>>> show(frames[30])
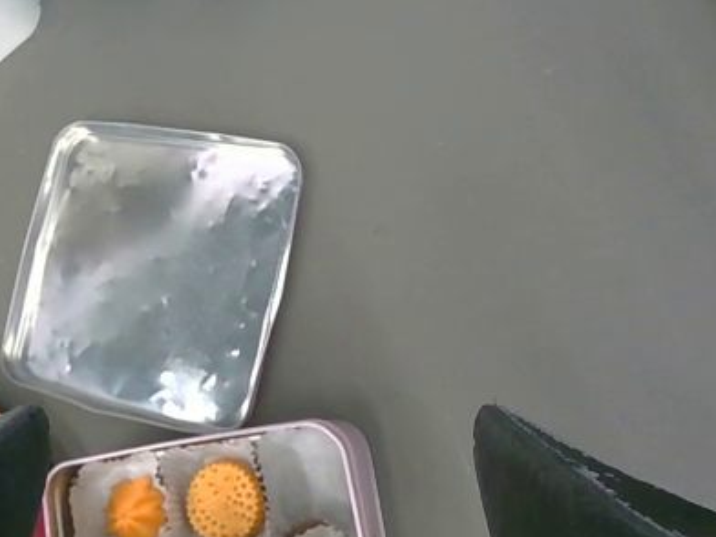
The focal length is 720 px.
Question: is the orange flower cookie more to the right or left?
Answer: Left

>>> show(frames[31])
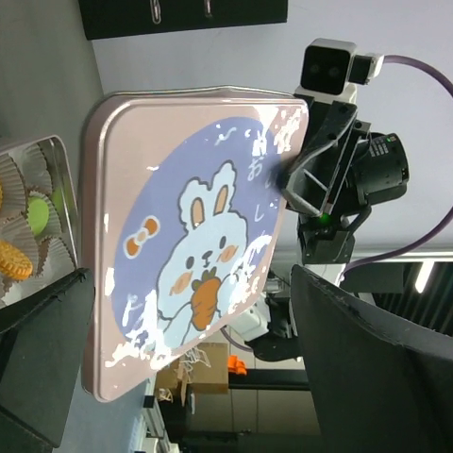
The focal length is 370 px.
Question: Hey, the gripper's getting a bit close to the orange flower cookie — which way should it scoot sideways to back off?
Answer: Right

